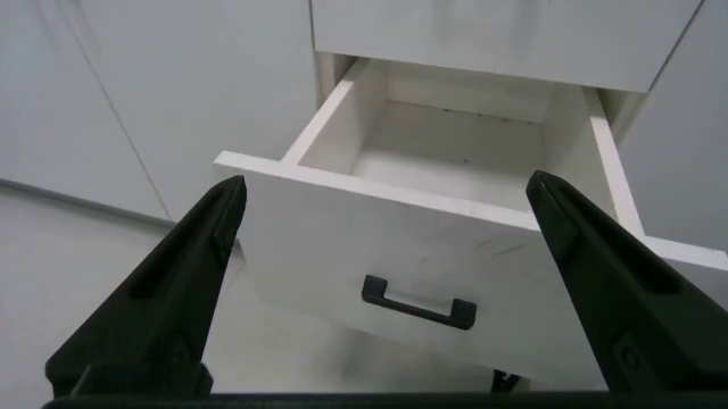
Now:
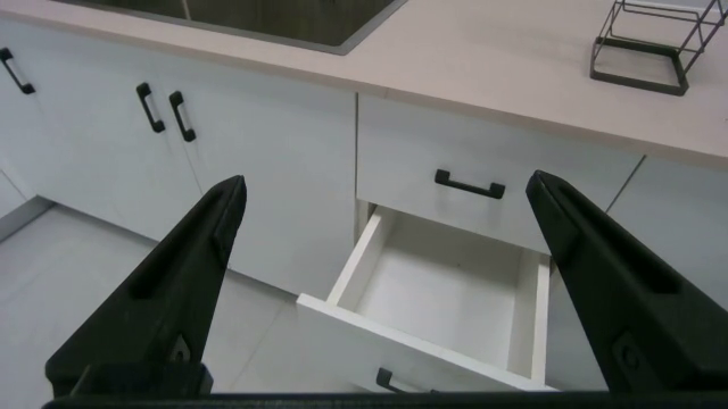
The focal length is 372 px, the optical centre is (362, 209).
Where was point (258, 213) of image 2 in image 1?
[185, 115]
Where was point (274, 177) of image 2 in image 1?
[194, 42]
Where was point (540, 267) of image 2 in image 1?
[593, 119]
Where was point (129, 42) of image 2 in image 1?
out of view
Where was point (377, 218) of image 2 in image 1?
[347, 84]
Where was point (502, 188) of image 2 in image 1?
out of view
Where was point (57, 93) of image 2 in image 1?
out of view
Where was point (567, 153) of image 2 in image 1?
out of view
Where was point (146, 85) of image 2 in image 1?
out of view
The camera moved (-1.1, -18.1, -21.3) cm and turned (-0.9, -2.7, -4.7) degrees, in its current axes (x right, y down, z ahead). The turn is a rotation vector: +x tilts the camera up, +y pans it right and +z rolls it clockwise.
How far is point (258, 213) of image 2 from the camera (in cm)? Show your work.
Same point in image 1: (185, 115)
Lens distortion: small
With the camera's turn undone = (185, 115) rotated by (0.9, 2.7, 4.7) degrees = (214, 97)
Shift in y = 97 - 213 = -116 px
Pixels from centre = 97 - 209 = -112 px
Depth = (focal length · move down - pixels from centre · move ahead) / shift = (372 · (-18.1) - (-112) · (-21.3)) / (-116) = (-6733.2 - 2385.6) / (-116) = -9118.8 / (-116) = 78.6 cm
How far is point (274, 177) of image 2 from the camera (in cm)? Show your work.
Same point in image 1: (194, 42)
Lens distortion: small
With the camera's turn undone = (194, 42) rotated by (0.9, 2.7, 4.7) degrees = (228, 26)
Shift in y = 26 - 177 = -151 px
Pixels from centre = 26 - 209 = -183 px
Depth = (focal length · move down - pixels from centre · move ahead) / shift = (372 · (-18.1) - (-183) · (-21.3)) / (-151) = (-6733.2 - 3897.9) / (-151) = -10631.1 / (-151) = 70.4 cm
